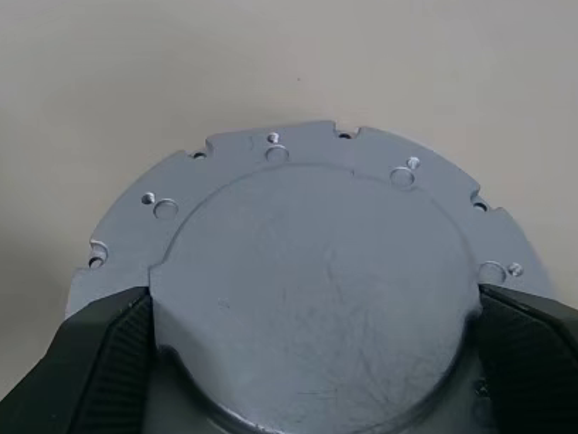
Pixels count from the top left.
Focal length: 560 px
**Question:** What's the range from the camera to the spot at pixel [99, 383]? Answer in a sentence.
**Answer:** The scene depth at the spot at pixel [99, 383] is 0.067 m.

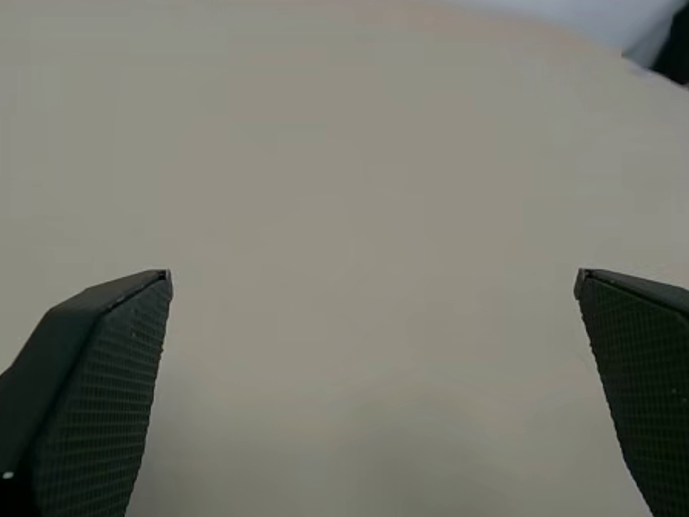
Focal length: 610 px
**Question:** What's the range from the camera to the spot at pixel [119, 500]? Answer in a sentence.
**Answer:** The scene depth at the spot at pixel [119, 500] is 0.077 m.

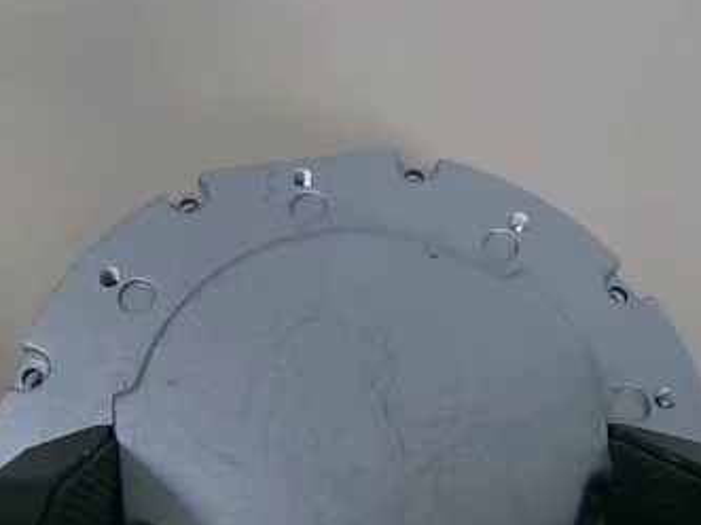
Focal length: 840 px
**Question:** What's the range from the camera to the spot at pixel [293, 422]? Answer in a sentence.
**Answer:** The scene depth at the spot at pixel [293, 422] is 0.093 m.

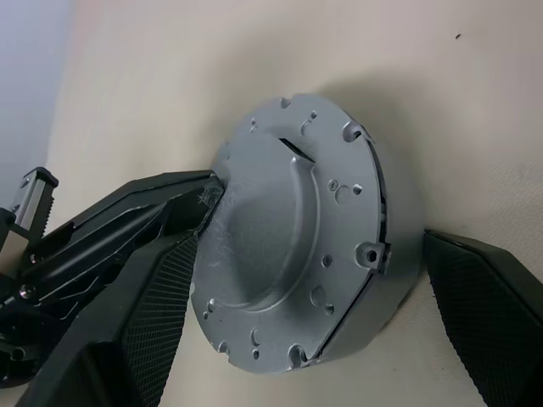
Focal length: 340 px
**Question:** What's the range from the camera to the spot at pixel [209, 200]? Answer in a sentence.
**Answer:** The scene depth at the spot at pixel [209, 200] is 0.119 m.

